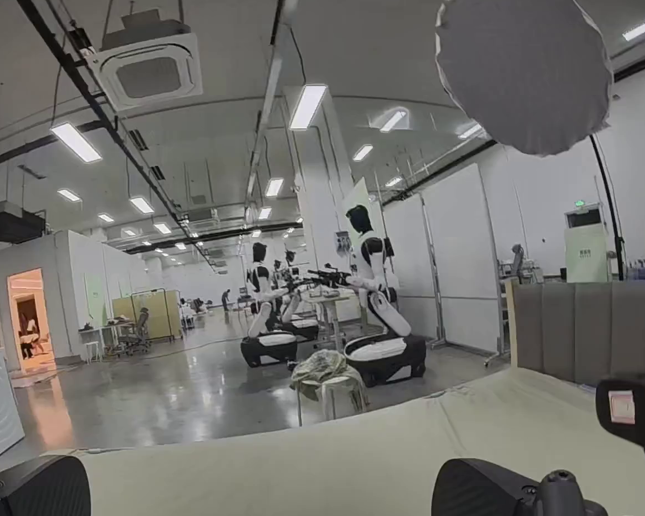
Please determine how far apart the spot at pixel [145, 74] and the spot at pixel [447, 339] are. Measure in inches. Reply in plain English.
Straight-line distance, the spot at pixel [145, 74] to the spot at pixel [447, 339]: 169 inches.
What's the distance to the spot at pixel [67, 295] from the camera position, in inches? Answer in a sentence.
The spot at pixel [67, 295] is at a depth of 211 inches.
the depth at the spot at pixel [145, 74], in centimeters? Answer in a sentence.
The depth of the spot at pixel [145, 74] is 251 centimeters.
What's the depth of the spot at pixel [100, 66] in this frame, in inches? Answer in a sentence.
The spot at pixel [100, 66] sits 83 inches from the camera.
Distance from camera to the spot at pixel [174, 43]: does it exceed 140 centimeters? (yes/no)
yes
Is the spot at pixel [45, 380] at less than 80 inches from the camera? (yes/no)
no
